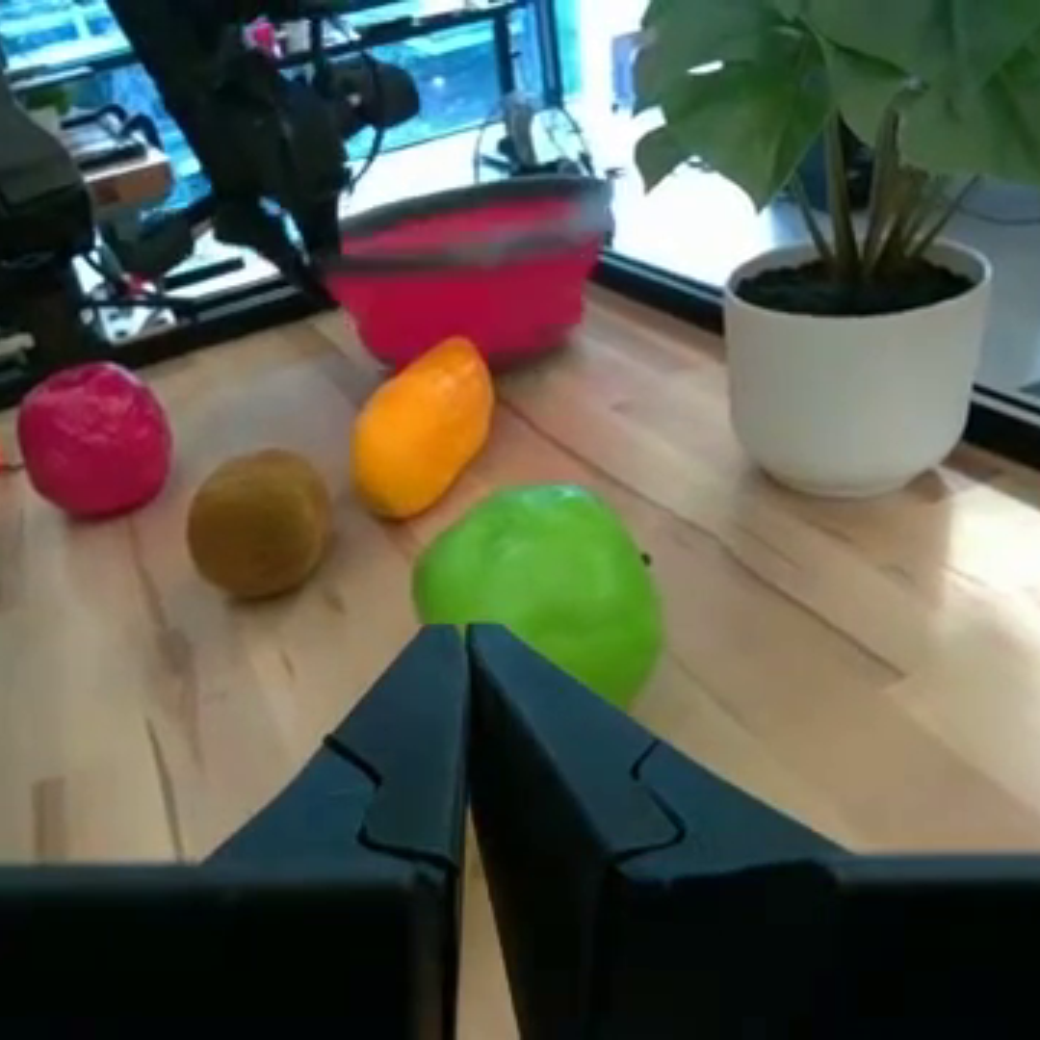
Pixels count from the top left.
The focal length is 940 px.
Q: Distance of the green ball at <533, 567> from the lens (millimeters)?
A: 269 millimeters.
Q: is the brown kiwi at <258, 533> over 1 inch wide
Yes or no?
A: Yes.
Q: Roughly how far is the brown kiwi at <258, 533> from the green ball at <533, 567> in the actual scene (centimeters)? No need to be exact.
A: 14 centimeters.
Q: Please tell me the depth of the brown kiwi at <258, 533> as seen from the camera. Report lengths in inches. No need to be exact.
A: 15 inches.
